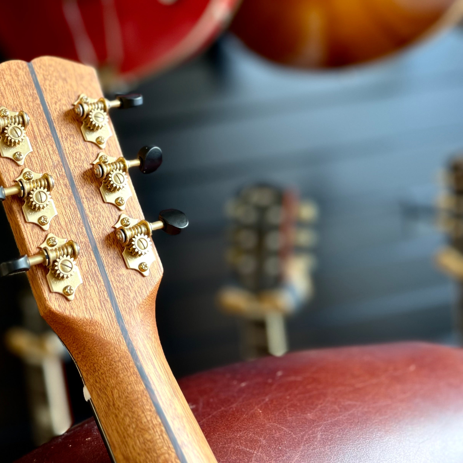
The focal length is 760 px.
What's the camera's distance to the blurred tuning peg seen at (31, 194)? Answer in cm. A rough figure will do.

The depth is 44 cm.

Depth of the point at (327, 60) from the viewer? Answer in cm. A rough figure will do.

Roughly 89 cm from the viewpoint.

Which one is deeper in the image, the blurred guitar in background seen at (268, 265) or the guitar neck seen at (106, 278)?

The blurred guitar in background is further away.

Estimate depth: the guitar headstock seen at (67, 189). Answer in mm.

459 mm from the camera.

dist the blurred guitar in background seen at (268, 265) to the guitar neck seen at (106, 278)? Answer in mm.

My estimate is 574 mm.

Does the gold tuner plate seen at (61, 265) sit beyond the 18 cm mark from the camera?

yes

